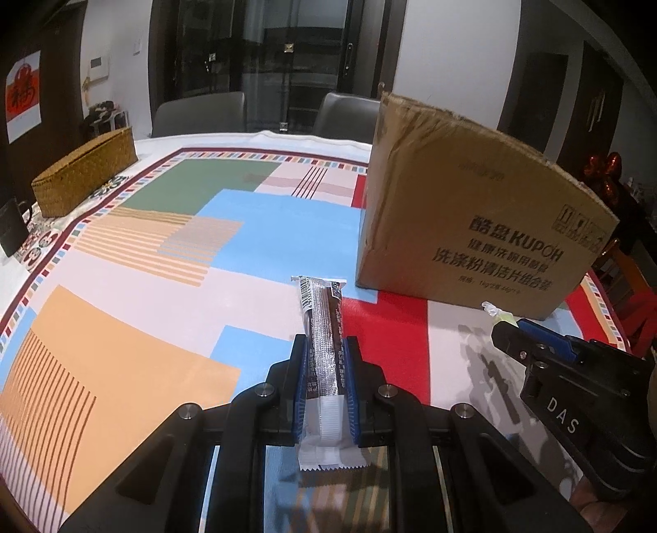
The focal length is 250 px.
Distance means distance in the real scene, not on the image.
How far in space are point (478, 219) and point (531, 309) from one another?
0.138 m

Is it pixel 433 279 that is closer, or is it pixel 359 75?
pixel 433 279

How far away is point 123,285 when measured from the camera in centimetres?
18.8

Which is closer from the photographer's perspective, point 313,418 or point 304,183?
point 313,418

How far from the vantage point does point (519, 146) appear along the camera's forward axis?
0.105 m

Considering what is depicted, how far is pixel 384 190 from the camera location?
0.148 metres

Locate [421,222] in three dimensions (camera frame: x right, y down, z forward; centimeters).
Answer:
(6.4, -3.8, 15.7)

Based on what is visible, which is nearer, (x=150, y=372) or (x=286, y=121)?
(x=150, y=372)

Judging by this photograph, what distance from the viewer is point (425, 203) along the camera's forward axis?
146 millimetres

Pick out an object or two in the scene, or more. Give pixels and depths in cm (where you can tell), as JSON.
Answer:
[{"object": "box", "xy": [472, 204], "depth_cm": 13.9}, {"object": "silver wrapper", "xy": [322, 328], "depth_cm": 11.8}, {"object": "woven basket", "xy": [83, 176]}, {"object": "colourful tablecloth", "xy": [143, 266], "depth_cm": 20.8}]

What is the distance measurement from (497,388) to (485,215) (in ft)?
0.445

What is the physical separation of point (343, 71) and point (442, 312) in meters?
1.357

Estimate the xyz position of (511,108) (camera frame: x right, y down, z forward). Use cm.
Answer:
(237.7, -219.1, 199.5)

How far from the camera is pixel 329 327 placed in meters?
0.119

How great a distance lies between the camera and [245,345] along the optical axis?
0.169 m

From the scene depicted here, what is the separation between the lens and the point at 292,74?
1.059 meters

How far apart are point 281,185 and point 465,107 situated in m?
1.204

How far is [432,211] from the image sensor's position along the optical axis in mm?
150
